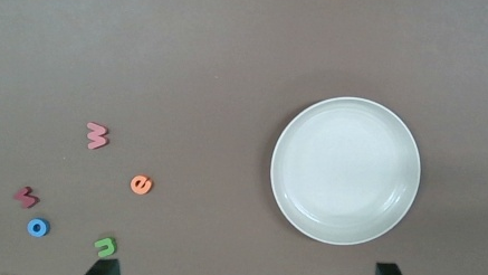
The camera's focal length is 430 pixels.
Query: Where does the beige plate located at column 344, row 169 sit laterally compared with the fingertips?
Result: 10.3 cm right
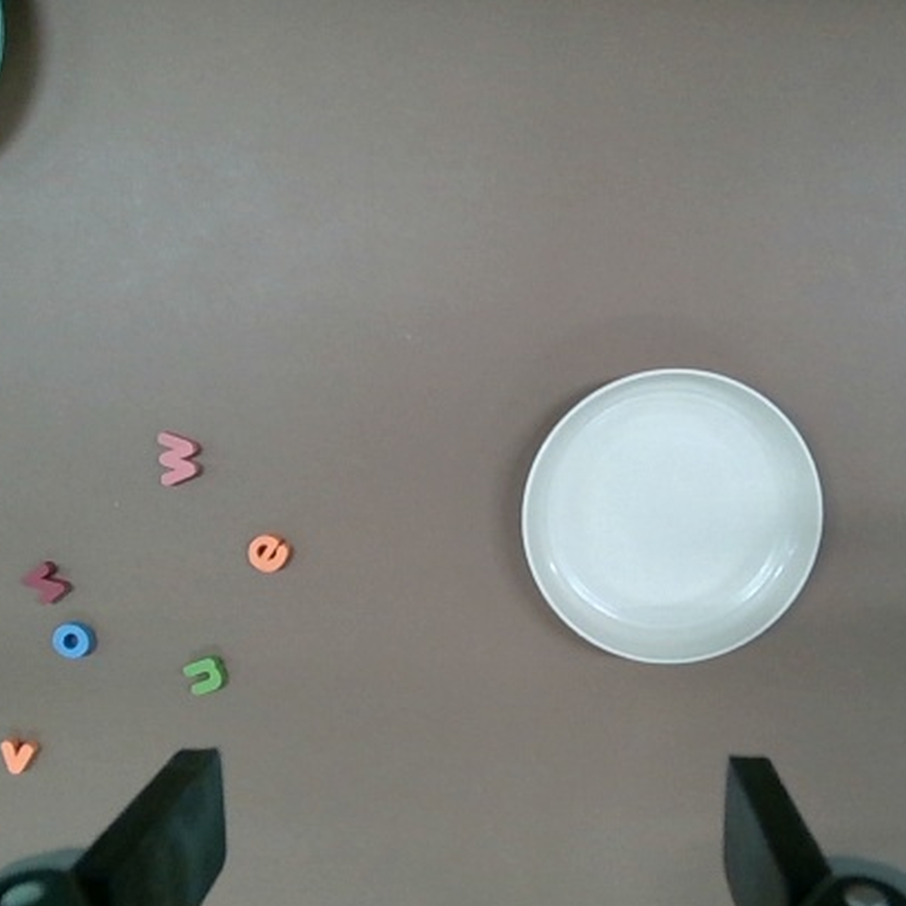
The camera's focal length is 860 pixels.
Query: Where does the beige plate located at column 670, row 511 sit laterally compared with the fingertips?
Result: 10.5 cm right
